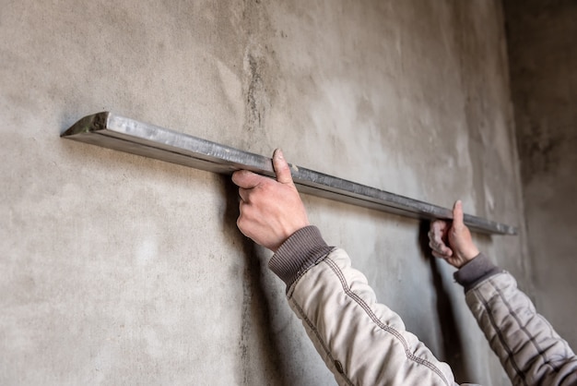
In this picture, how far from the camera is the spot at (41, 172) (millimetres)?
1079 mm
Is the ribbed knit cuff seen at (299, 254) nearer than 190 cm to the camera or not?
yep
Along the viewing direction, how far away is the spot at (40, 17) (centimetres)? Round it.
110 cm
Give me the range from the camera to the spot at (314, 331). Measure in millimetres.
1235 mm
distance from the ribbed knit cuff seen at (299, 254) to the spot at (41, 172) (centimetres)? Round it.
41 cm
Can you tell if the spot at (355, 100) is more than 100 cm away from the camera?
yep
